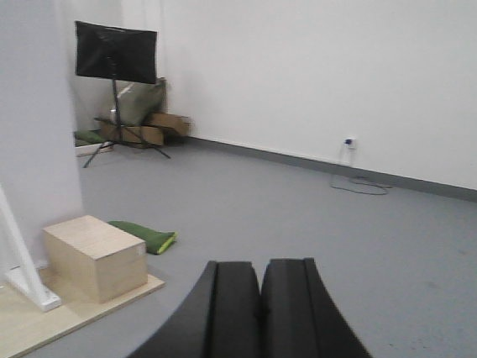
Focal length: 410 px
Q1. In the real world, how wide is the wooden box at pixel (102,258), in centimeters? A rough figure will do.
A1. My estimate is 43 cm.

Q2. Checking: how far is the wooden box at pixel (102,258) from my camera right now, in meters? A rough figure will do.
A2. 1.62 m from the camera.

